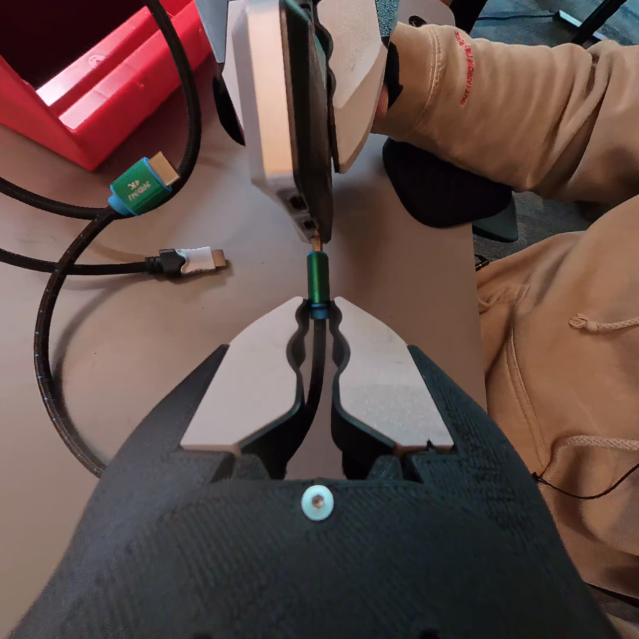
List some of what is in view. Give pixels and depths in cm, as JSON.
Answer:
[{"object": "green HDMI plug", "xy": [318, 276], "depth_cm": 12.8}, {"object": "red bin", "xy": [86, 96], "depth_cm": 17.1}, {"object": "silver-black plug", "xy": [193, 257], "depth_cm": 20.7}]

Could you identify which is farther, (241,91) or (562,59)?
(562,59)

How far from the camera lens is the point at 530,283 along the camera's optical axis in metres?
0.299

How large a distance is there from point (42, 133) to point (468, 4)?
1007 millimetres

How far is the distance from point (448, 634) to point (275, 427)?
4.5 cm

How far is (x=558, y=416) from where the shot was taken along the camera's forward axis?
0.241 m

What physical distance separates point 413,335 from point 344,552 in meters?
0.237

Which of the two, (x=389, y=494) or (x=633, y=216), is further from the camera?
(x=633, y=216)

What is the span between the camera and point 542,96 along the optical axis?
0.252 metres

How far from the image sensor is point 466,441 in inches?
2.55

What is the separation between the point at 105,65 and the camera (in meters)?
0.228

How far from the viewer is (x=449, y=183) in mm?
296

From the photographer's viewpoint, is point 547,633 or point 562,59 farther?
point 562,59

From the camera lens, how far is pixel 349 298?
0.825 ft

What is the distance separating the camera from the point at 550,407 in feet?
0.801

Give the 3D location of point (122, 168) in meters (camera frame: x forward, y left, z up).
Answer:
(0.219, 0.161, 0.123)

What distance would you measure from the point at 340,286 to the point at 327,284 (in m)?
0.123

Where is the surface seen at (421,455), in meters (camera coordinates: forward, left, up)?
(0.062, -0.024, -0.032)
